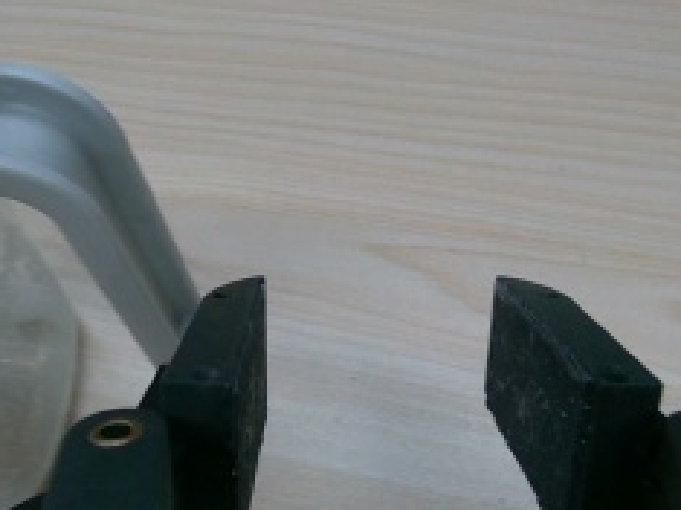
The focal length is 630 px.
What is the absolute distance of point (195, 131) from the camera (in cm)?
22.6

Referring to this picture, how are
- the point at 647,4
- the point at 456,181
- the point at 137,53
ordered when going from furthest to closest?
the point at 647,4 > the point at 137,53 > the point at 456,181

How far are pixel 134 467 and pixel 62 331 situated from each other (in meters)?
0.119

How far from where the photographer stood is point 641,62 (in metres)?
0.250

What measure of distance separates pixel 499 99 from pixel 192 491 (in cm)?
19.9

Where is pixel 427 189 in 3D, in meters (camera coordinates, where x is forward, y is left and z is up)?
(0.208, -0.028, 0.021)

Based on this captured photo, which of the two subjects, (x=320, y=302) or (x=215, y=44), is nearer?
(x=320, y=302)

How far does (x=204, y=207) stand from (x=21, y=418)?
8.4 cm

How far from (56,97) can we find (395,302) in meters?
0.108

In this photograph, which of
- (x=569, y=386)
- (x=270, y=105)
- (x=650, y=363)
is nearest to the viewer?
(x=569, y=386)

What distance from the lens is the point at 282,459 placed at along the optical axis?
5.98 inches

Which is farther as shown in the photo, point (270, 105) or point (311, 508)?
point (270, 105)

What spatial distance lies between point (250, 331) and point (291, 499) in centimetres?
7.7

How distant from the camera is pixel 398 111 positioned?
23.3cm

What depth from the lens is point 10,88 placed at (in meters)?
0.097

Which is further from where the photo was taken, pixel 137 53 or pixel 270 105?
pixel 137 53

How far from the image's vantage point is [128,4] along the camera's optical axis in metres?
0.278

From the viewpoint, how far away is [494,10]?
27.3 cm

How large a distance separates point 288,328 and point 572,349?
10.6 cm

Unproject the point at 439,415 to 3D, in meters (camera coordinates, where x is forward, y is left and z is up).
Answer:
(0.159, -0.025, -0.041)

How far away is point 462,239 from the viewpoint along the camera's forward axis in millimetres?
195

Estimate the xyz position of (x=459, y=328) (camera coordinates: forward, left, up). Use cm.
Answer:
(17.5, -3.3, -2.1)

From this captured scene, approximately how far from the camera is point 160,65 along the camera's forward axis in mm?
251
